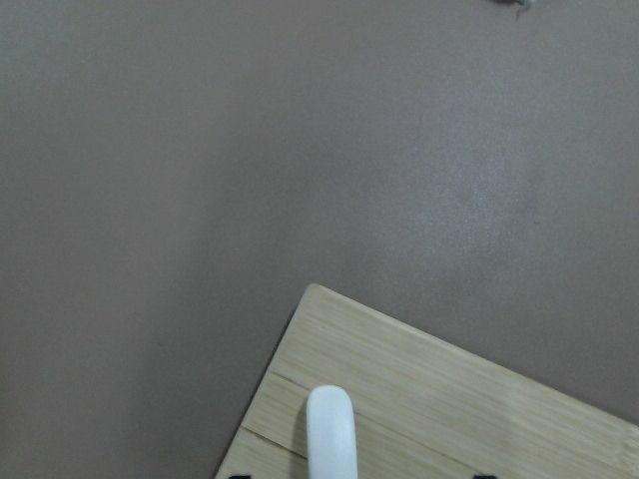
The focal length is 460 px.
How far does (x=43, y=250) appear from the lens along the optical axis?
0.215 meters

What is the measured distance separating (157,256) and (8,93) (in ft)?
0.421

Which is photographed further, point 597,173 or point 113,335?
point 597,173

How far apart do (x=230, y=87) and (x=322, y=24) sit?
7.0 cm

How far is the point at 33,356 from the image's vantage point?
0.198m

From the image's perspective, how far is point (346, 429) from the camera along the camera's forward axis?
0.163 m

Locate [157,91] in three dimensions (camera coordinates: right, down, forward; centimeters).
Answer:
(-8.9, -8.0, 25.1)

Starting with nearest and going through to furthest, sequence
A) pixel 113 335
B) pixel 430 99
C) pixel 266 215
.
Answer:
pixel 113 335 < pixel 266 215 < pixel 430 99

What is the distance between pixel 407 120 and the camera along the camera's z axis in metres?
0.252

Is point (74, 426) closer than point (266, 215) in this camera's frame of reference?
Yes

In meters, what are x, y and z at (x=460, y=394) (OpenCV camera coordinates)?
(0.056, 0.062, 0.183)

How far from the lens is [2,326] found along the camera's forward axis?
0.662 feet

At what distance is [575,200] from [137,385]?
229 mm

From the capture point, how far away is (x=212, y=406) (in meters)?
0.194

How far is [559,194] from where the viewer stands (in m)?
0.240

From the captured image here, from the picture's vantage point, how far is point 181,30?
10.52 inches

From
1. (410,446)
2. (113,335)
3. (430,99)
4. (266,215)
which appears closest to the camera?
(410,446)

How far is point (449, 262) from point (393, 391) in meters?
0.072

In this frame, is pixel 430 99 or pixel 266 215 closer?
pixel 266 215

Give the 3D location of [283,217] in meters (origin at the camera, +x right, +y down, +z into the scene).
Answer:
(-0.019, -0.010, 0.227)

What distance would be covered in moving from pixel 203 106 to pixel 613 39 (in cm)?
25.0

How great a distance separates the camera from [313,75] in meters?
0.260

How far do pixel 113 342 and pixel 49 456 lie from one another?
0.049 metres
